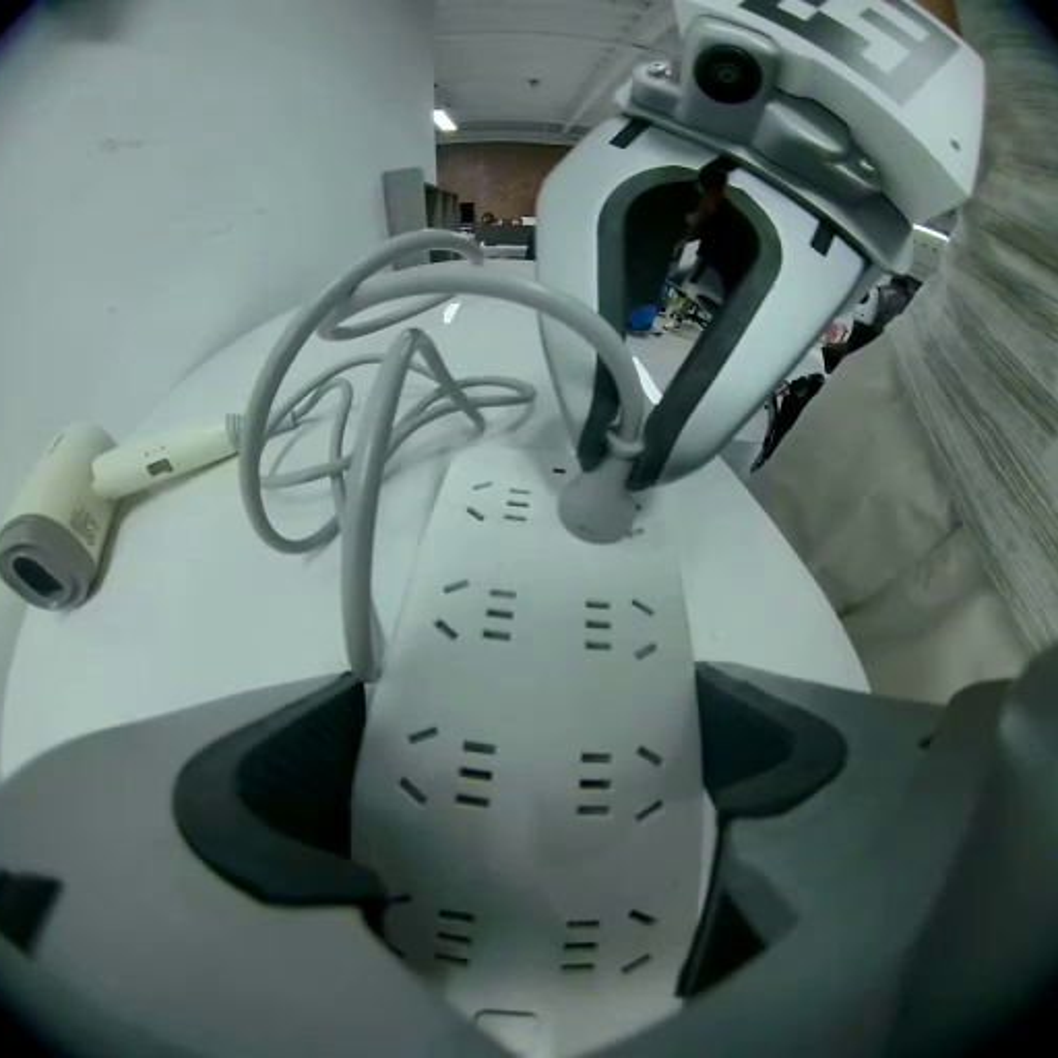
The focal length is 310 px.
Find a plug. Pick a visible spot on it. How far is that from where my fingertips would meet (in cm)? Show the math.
Where the fingertips would meet: pixel (550, 669), depth ≈ 11.0 cm
Plug: pixel (596, 503), depth ≈ 10.7 cm
Forward = object depth - fingertip depth = 10.7 - 11.0 = -0.3 cm
Right of the fingertips ≈ 1.5 cm
Down from the fingertips ≈ -6.1 cm
Total distance = √(forward² + right² + down²) = √((-0.3)² + 1.5² + (-6.1)²) = 6.3 cm
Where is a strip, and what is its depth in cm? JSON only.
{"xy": [530, 600], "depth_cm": 9.9}
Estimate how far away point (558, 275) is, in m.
0.067
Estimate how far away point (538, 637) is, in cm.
9.4
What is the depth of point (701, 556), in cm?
13.7
